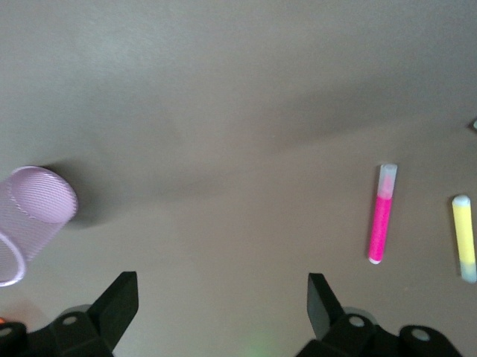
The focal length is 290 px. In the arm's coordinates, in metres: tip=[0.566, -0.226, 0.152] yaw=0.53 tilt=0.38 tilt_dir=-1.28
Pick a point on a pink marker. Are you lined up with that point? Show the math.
Pink marker: pixel (388, 170)
Where the gripper would land: (244, 169)
Offset right in the image ≈ 0.150 m
Offset up in the image ≈ 0.003 m
Image right, in the arm's axes = (cos(yaw), sin(yaw)) = (cos(0.53), sin(0.53)) = (0.863, 0.506)
Image up, in the arm's axes = (-sin(yaw), cos(yaw)) = (-0.506, 0.863)
Move = offset right · image right + offset up · image up = 0.150 · (0.863, 0.506) + 0.003 · (-0.506, 0.863) = (0.128, 0.078) m
New position = tip + move = (0.566, -0.226) + (0.128, 0.078) = (0.694, -0.148) m
Length of the move = √(0.128² + 0.078²) = 0.150 m
Lined up (within 0.02 m)? 0.150 ≥ 0.02, so no
